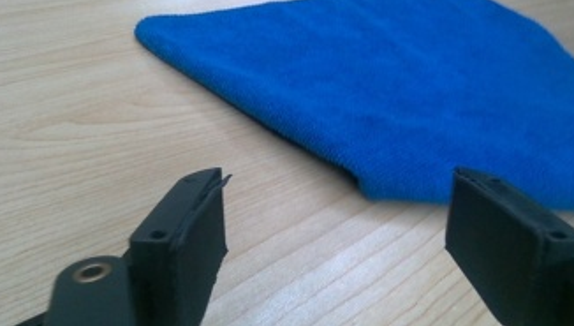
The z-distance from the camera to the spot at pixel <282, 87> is 22.1 centimeters.
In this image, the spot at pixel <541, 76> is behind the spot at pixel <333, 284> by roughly 12.1 centimeters.
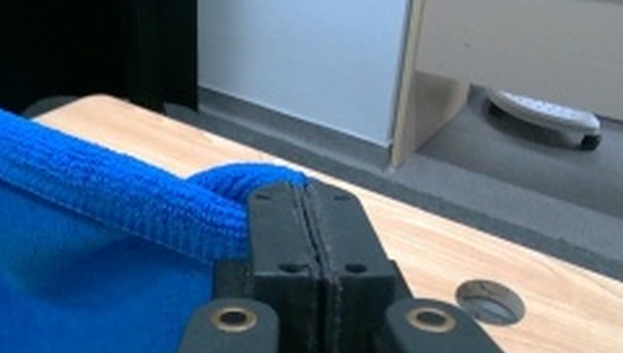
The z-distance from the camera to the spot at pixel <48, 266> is 17.4 centimeters.
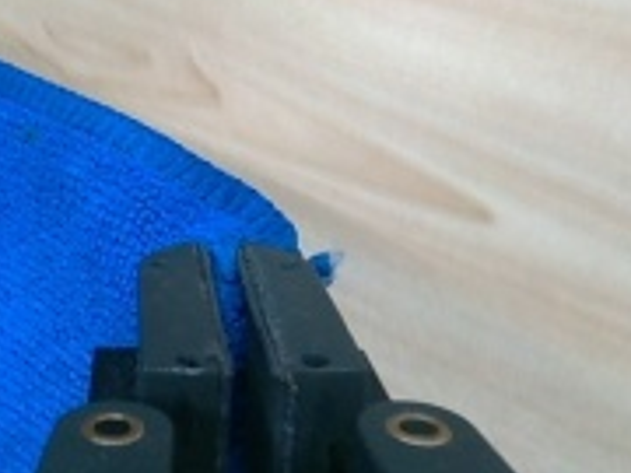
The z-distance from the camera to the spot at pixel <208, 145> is 18.6 centimeters.
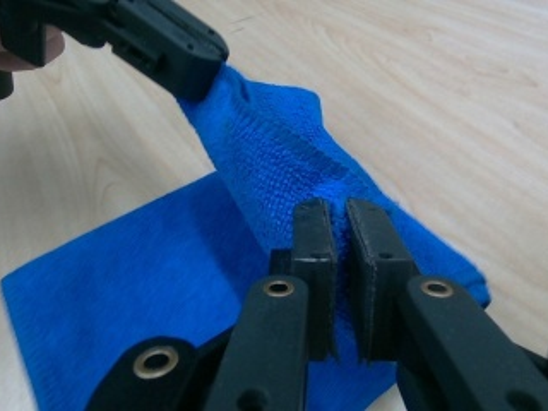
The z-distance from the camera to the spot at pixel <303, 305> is 6.3 centimeters.
